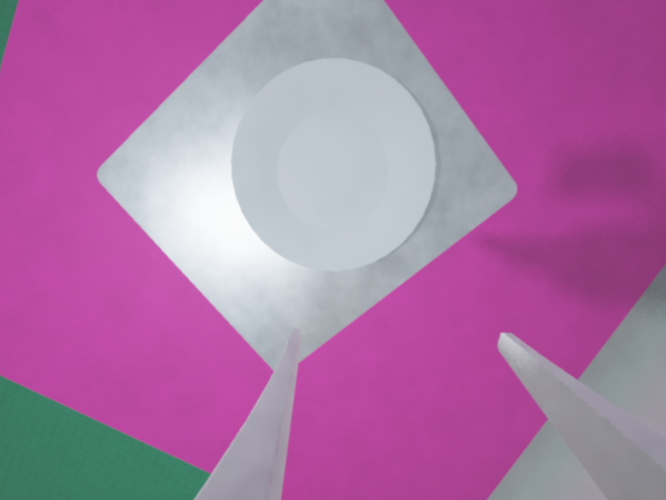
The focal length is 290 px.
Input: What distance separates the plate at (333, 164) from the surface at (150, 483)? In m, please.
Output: approx. 1.842 m
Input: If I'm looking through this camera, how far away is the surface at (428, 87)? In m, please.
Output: approx. 0.351 m
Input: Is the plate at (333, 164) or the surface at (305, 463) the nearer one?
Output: the plate at (333, 164)
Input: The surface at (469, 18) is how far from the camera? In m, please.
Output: approx. 0.340 m
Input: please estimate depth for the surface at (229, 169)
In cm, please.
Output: approx. 37.1 cm
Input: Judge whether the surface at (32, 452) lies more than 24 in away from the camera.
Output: yes
